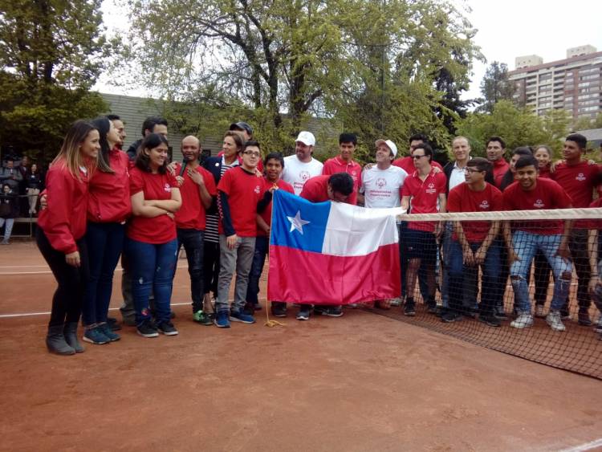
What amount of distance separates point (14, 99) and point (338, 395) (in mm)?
16150

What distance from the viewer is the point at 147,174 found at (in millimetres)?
4945

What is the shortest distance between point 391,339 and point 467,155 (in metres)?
2.89

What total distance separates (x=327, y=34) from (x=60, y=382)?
14.7 meters

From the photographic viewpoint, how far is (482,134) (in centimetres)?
3550

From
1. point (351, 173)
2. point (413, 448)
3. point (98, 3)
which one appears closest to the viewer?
point (413, 448)

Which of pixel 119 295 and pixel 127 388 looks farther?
pixel 119 295

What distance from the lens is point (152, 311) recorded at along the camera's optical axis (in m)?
5.54

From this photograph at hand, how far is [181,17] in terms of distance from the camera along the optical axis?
57.7ft

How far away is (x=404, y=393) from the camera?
3.61 meters

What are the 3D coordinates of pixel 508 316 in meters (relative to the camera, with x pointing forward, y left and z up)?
(6.20, -2.59, -1.13)

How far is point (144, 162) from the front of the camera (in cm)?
490

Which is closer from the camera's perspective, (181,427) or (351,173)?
(181,427)

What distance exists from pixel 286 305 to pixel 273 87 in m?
13.2

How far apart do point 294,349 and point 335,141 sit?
14003 mm

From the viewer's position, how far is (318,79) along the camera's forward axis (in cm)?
1711

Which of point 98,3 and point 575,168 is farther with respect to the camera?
point 98,3

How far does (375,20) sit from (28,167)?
41.2 ft

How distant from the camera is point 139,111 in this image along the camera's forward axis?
20.5 meters

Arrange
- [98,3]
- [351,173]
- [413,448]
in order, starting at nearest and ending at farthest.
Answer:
[413,448]
[351,173]
[98,3]

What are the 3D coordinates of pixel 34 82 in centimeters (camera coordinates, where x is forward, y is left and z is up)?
(1570, 842, 453)

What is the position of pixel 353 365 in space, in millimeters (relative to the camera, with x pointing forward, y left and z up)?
(4191, -443, -1177)

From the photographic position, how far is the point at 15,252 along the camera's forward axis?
12195 mm
